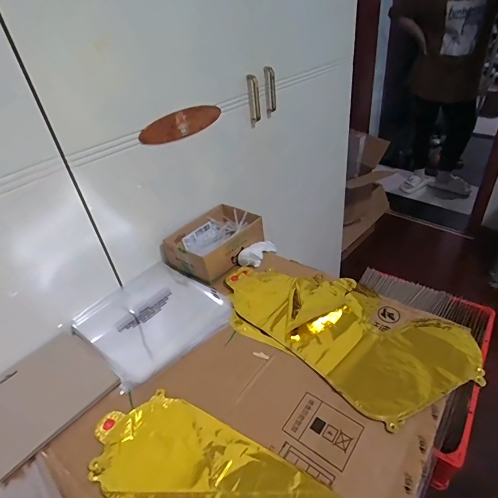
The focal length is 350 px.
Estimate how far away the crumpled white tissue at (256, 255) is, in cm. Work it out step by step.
Edge pixels: (239, 265), (273, 243)
Actual size ≈ 8.8 cm
Size in pixels = √((273 - 239)² + (265 - 243)²) = 40 px
Distance from the camera = focal length · actual size / size in pixels = 350 · 8.8 / 40 = 77.0 cm
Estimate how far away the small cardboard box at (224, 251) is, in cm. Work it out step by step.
Edge pixels: (177, 270), (249, 212)
Actual size ≈ 20.8 cm
Size in pixels = √((249 - 177)² + (270 - 212)²) = 92 px
Distance from the camera = focal length · actual size / size in pixels = 350 · 20.8 / 92 = 79.1 cm
